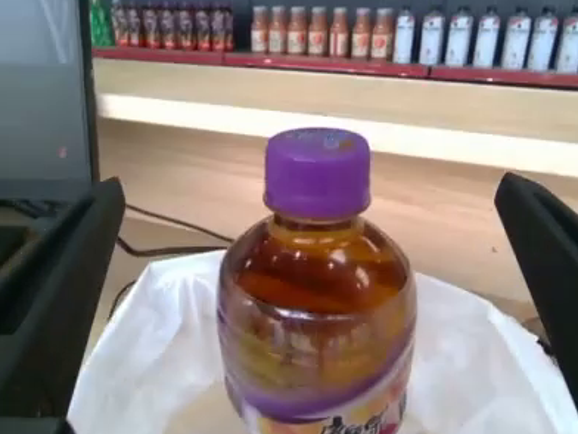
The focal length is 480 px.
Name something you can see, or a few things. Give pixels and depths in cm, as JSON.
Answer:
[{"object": "bag", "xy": [162, 344], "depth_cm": 22.8}, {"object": "bottle", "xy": [316, 313], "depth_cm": 13.1}]

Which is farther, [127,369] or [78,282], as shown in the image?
[127,369]

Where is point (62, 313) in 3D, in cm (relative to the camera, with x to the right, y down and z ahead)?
(-4.0, 1.7, 8.5)

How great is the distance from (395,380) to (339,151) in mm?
72

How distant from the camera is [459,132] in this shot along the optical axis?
0.278m

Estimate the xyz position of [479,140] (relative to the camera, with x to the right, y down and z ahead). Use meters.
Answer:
(0.107, -0.043, 0.273)

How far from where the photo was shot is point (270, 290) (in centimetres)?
13.6

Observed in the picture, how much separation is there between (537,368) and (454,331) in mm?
39

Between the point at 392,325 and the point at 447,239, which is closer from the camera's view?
the point at 392,325

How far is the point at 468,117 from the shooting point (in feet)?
0.996

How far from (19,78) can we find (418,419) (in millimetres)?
349

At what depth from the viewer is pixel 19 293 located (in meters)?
0.085

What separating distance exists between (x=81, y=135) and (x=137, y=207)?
0.462 feet

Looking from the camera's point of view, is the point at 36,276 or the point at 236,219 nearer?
the point at 36,276

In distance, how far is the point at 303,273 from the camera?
0.442 ft

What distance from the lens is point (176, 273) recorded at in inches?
8.72

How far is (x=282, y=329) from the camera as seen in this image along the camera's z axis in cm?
13.3

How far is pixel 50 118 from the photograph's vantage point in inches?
13.78
